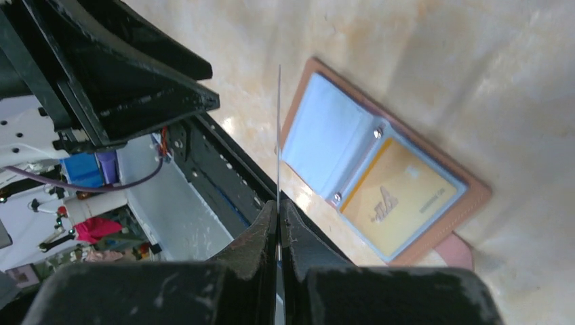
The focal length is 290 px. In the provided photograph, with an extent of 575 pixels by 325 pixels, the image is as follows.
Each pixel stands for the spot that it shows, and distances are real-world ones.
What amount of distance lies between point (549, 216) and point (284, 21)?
0.737ft

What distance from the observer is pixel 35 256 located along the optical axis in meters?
3.01

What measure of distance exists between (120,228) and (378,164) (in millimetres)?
3064

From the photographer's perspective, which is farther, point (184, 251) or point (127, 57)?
point (184, 251)

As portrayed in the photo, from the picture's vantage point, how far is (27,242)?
301.8 centimetres

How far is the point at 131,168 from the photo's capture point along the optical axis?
0.77 meters

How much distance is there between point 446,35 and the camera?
0.16 meters

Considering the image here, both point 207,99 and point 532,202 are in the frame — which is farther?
point 207,99

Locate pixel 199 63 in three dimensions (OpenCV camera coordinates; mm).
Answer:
(-70, -80, 233)

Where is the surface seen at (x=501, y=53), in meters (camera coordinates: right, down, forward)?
(0.109, -0.056, 0.148)

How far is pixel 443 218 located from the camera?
19.2 cm

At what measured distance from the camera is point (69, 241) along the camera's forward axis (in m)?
2.56

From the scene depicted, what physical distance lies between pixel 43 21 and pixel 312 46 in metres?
0.17

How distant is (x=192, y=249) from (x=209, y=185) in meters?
0.23

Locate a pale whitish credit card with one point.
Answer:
(278, 135)

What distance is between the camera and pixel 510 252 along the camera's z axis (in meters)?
0.17

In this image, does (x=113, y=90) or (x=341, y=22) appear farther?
(x=341, y=22)

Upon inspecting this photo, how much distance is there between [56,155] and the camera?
382mm
